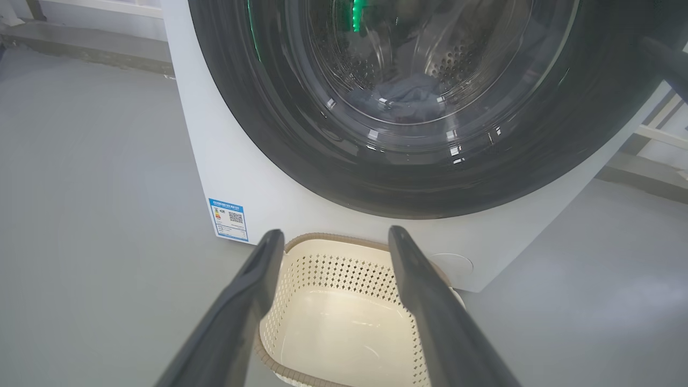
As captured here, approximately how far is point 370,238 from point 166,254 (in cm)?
39.6

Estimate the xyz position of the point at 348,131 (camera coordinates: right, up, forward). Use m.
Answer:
(0.005, 0.072, 0.343)

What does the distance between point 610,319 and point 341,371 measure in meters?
0.604

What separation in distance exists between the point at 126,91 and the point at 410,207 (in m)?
1.041

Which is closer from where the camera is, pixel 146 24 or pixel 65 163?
pixel 65 163

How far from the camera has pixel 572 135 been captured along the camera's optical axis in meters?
0.275

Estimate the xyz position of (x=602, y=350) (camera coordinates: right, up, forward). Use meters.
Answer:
(0.508, -0.323, 0.487)

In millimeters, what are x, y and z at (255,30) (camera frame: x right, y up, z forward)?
(-98, 171, 283)

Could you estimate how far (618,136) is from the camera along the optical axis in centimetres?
30.3

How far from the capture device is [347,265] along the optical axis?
47.5cm

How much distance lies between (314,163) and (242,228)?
0.241 meters

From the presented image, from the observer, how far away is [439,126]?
1.094 feet

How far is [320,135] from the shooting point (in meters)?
0.337

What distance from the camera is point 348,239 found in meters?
0.446

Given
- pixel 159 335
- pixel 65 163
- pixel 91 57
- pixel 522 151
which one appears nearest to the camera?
pixel 522 151

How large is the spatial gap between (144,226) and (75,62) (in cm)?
94.9

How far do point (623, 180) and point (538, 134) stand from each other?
1136 millimetres

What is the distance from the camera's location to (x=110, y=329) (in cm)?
39.0

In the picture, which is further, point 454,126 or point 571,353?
point 571,353

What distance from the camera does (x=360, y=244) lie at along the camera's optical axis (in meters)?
0.448

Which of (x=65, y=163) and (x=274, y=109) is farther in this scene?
(x=65, y=163)

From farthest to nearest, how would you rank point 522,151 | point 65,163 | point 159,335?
point 65,163, point 159,335, point 522,151

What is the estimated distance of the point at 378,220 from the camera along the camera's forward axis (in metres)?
0.438
